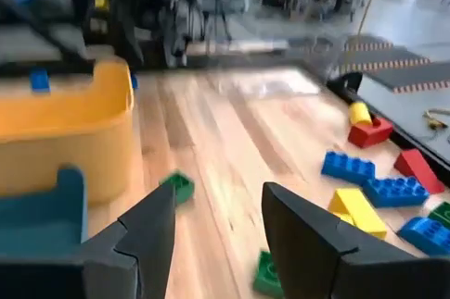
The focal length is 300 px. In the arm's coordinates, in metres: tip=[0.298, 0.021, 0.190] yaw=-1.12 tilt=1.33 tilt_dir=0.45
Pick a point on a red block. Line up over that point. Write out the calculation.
Red block: pixel (412, 166)
Spot straight below the gripper: below the image
Gap right in the image ≈ 0.297 m
Gap up in the image ≈ 0.241 m
Image right, in the arm's axes = (cos(yaw), sin(yaw)) = (cos(-1.12), sin(-1.12)) = (0.436, -0.900)
Image up, in the arm's axes = (-sin(yaw), cos(yaw)) = (0.900, 0.436)
Move = gap right × image right + gap up × image up = 0.297 × (0.436, -0.900) + 0.241 × (0.900, 0.436) = (0.346, -0.162) m
Goal = tip + move = (0.298, 0.021) + (0.346, -0.162) = (0.644, -0.141) m
Distance to move = √(0.346² + (-0.162)²) = 0.382 m
Lined up already (within 0.02 m)? 0.382 ≥ 0.02, so no
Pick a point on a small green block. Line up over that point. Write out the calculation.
Small green block: pixel (265, 283)
Spot straight below the gripper: below the image
Gap right in the image ≈ 0.060 m
Gap up in the image ≈ 0.072 m
Image right, in the arm's axes = (cos(yaw), sin(yaw)) = (cos(-1.12), sin(-1.12)) = (0.436, -0.900)
Image up, in the arm's axes = (-sin(yaw), cos(yaw)) = (0.900, 0.436)
Move = gap right × image right + gap up × image up = 0.060 × (0.436, -0.900) + 0.072 × (0.900, 0.436) = (0.091, -0.023) m
Goal = tip + move = (0.298, 0.021) + (0.091, -0.023) = (0.389, -0.002) m
Distance to move = √(0.091² + (-0.023)²) = 0.094 m
Lined up already (within 0.02 m)? 0.094 ≥ 0.02, so no
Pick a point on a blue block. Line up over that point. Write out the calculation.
Blue block: pixel (422, 231)
Spot straight below the gripper: below the image
Gap right in the image ≈ 0.240 m
Gap up in the image ≈ 0.129 m
Image right, in the arm's axes = (cos(yaw), sin(yaw)) = (cos(-1.12), sin(-1.12)) = (0.436, -0.900)
Image up, in the arm's axes = (-sin(yaw), cos(yaw)) = (0.900, 0.436)
Move = gap right × image right + gap up × image up = 0.240 × (0.436, -0.900) + 0.129 × (0.900, 0.436) = (0.221, -0.160) m
Goal = tip + move = (0.298, 0.021) + (0.221, -0.160) = (0.519, -0.139) m
Distance to move = √(0.221² + (-0.160)²) = 0.273 m
Lined up already (within 0.02 m)? 0.273 ≥ 0.02, so no
